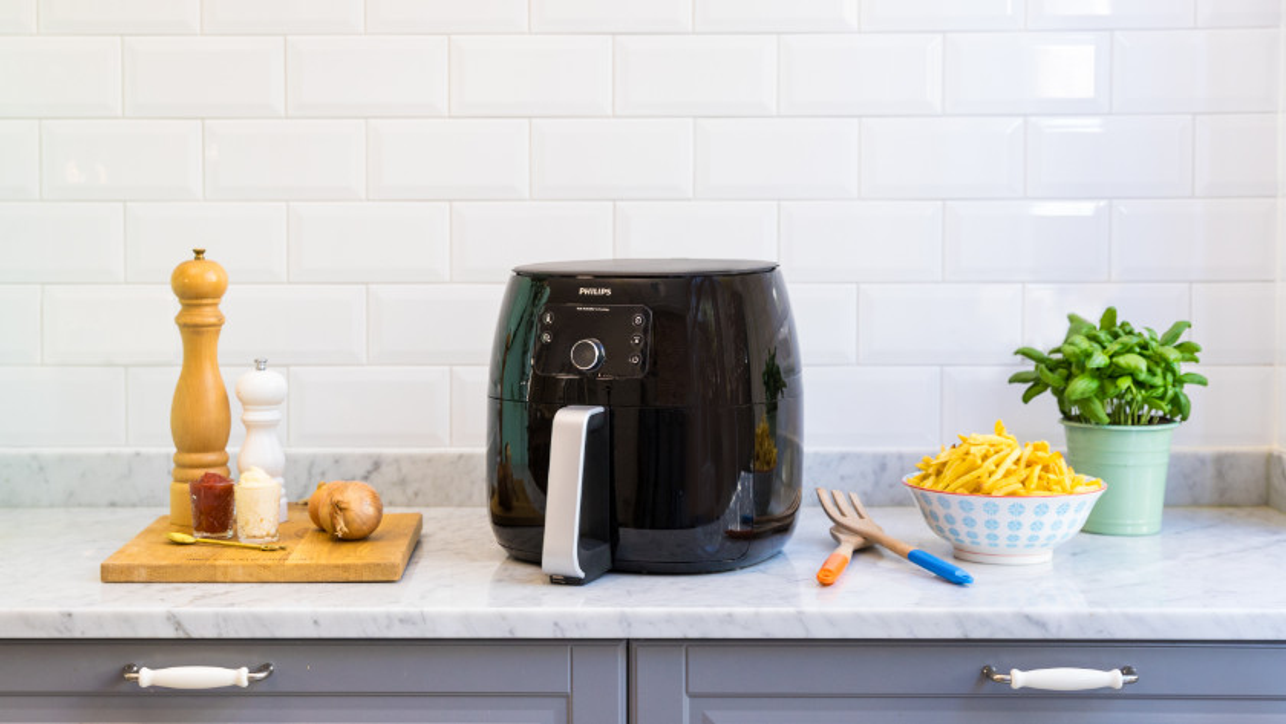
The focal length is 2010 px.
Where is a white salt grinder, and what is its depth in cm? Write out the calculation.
Location: (262, 423)
Opposite edges: (257, 360), (282, 521)
Apparent size = sqrt((282 - 257)^2 + (521 - 360)^2) = 163 px
Real size: about 17.9 cm
Depth = focal length * real size / apparent size = 2010 * 17.9 / 163 = 220.7 cm
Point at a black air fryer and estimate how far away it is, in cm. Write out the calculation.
Location: (643, 415)
Opposite edges: (551, 577), (735, 262)
Apparent size = sqrt((735 - 551)^2 + (577 - 262)^2) = 365 px
Real size: about 36.2 cm
Depth = focal length * real size / apparent size = 2010 * 36.2 / 365 = 199.3 cm
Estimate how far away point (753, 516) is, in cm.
202.3
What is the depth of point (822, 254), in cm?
238.6
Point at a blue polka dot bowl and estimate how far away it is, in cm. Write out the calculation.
Location: (1003, 522)
Opposite edges: (925, 521), (1084, 524)
Apparent size = sqrt((1084 - 925)^2 + (524 - 521)^2) = 159 px
Real size: about 16.2 cm
Depth = focal length * real size / apparent size = 2010 * 16.2 / 159 = 204.8 cm
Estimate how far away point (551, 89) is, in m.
2.382
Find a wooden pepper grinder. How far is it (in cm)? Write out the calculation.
Location: (198, 381)
Opposite edges: (189, 522), (204, 250)
Apparent size = sqrt((204 - 189)^2 + (522 - 250)^2) = 272 px
Real size: about 29.9 cm
Depth = focal length * real size / apparent size = 2010 * 29.9 / 272 = 221.0 cm
